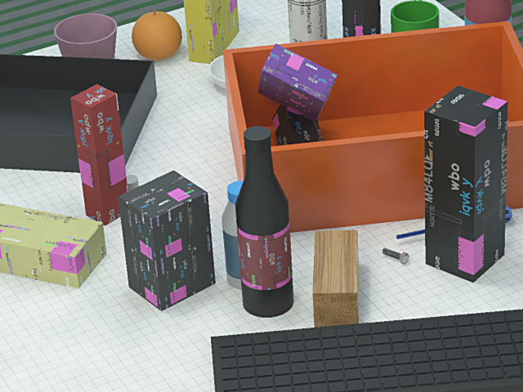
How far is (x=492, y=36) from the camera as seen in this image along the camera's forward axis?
239.4 centimetres

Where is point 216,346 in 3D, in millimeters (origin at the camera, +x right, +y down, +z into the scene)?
(-50, 168, 2027)

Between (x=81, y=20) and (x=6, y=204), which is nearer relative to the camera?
(x=6, y=204)

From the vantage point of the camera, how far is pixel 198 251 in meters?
2.107

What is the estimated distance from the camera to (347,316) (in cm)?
205.5

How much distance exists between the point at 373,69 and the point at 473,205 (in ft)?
1.300

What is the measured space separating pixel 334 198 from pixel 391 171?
7.7 centimetres

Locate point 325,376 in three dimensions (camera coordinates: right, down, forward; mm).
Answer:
(70, 196, 1973)

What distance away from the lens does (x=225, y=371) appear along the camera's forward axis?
1.984 metres

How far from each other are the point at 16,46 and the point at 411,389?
8.661 ft

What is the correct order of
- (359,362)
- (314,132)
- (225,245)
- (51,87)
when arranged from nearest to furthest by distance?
(359,362) < (225,245) < (314,132) < (51,87)

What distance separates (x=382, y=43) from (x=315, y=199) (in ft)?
0.937

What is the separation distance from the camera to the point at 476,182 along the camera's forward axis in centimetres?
204.8

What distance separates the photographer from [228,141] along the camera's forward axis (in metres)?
2.412

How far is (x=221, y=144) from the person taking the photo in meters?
2.407

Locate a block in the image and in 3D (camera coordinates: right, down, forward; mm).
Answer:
[336,278], at (85, 93, 2061)

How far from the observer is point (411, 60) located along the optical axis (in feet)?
7.877
